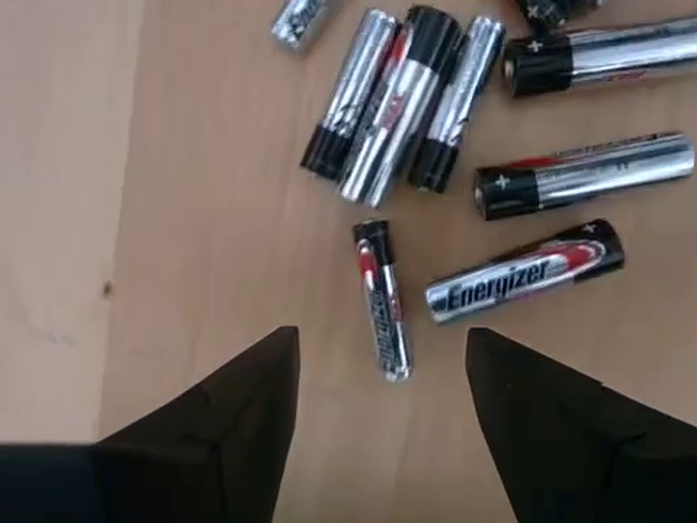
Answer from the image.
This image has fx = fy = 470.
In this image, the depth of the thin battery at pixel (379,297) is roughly 12.6 cm.
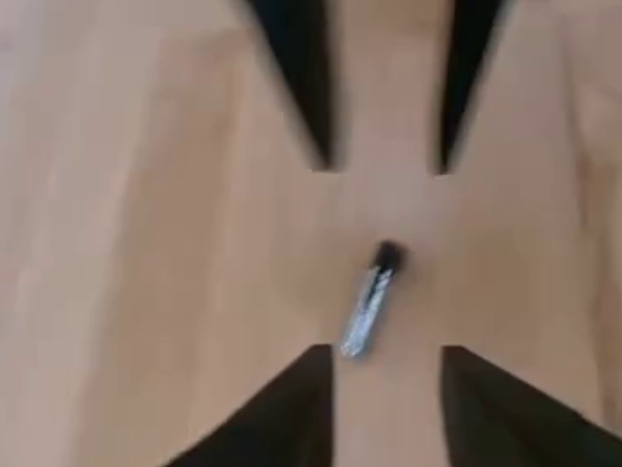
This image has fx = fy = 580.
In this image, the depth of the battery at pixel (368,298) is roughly 21.0 cm.
